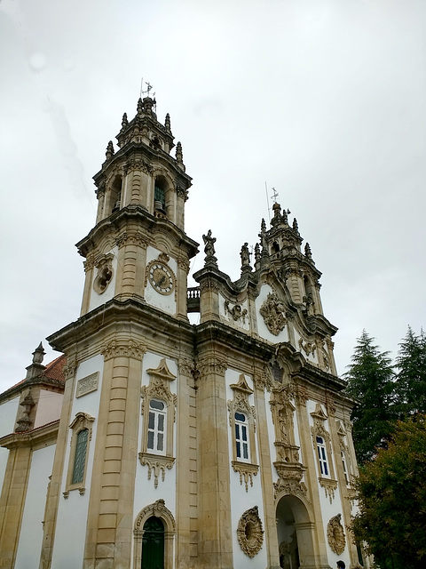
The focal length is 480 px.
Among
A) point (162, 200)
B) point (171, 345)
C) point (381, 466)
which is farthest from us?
point (162, 200)

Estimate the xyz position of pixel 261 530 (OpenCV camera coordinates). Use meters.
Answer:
(1.88, 9.52, 18.48)

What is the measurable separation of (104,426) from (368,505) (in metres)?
9.30

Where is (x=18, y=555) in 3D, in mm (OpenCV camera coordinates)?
(-8711, 12084, 21312)

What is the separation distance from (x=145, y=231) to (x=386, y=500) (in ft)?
45.0

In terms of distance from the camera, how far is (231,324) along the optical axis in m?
21.9

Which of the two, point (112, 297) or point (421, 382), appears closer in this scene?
point (112, 297)

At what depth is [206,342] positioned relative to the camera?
1994 cm

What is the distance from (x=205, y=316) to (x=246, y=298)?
3452 mm

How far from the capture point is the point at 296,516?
2198cm

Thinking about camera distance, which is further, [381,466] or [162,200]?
[162,200]

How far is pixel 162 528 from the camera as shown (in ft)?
53.2

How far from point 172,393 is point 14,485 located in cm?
1058

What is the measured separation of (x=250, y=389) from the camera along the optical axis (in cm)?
2089

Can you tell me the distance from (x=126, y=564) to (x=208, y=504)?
150 inches

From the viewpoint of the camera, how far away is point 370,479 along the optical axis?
53.2 feet

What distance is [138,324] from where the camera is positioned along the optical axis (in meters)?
18.1

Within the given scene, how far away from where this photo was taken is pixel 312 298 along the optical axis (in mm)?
32781

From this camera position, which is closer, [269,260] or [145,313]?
[145,313]

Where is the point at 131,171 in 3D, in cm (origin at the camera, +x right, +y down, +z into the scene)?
(-391, -545, 2297)

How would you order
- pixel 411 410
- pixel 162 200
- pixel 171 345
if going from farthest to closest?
pixel 411 410, pixel 162 200, pixel 171 345

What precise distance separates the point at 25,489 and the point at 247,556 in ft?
37.5

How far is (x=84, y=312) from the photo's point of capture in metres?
21.1
